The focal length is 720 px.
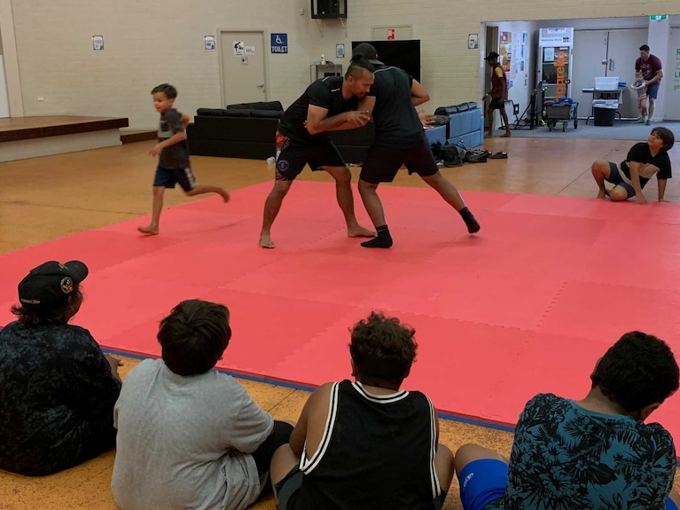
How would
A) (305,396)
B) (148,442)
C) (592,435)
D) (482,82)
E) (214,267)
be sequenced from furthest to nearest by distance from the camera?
(482,82), (214,267), (305,396), (148,442), (592,435)

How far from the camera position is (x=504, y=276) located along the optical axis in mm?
5104

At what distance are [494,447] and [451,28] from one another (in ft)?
40.9

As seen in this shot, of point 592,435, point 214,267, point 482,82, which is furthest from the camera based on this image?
point 482,82

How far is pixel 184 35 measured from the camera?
48.8 feet

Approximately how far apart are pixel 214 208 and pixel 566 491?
19.9 ft

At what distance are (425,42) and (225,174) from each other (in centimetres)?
632

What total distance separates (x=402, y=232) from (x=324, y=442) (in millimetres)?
4410

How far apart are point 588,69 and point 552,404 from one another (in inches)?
677

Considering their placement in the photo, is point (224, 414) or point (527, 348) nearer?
point (224, 414)

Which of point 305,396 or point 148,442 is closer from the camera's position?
point 148,442

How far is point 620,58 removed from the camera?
1708 centimetres

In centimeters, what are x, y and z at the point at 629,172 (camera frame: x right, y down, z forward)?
(300, -86, 751)

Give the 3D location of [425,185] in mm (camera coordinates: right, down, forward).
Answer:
(1037, -843, 8803)

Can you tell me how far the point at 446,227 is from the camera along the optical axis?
654cm

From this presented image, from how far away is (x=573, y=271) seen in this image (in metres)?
5.17

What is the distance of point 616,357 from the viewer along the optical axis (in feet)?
6.31

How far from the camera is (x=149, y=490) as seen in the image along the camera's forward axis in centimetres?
235

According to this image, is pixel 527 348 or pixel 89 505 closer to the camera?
pixel 89 505

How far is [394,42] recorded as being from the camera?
46.7 ft

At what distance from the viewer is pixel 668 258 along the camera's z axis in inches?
215

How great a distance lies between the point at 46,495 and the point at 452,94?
42.5 feet

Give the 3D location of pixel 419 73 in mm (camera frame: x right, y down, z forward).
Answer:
(1590, -3623, 14392)
